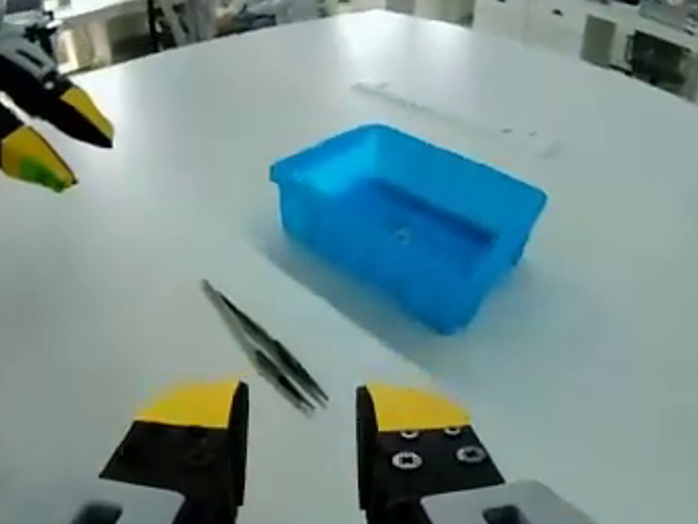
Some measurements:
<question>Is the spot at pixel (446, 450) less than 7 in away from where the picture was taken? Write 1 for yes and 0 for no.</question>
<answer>1</answer>
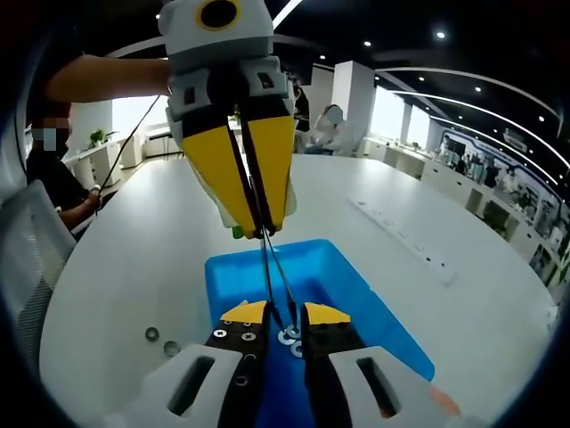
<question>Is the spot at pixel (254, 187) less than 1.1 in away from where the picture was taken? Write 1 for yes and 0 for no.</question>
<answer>0</answer>
